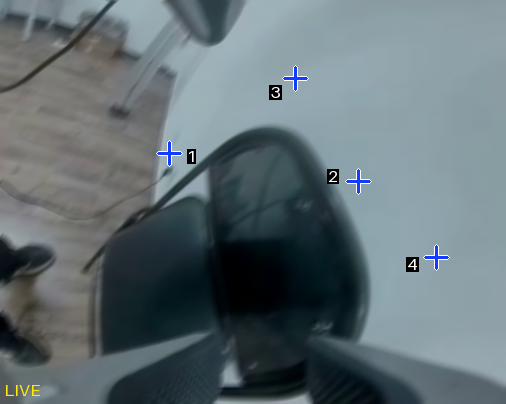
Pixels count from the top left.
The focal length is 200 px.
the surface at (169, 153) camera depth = 110.1 cm
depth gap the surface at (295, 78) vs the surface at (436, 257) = 27.3 cm
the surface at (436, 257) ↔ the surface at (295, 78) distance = 44.0 cm
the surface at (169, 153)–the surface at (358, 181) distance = 108.3 cm
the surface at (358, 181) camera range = 24.4 cm
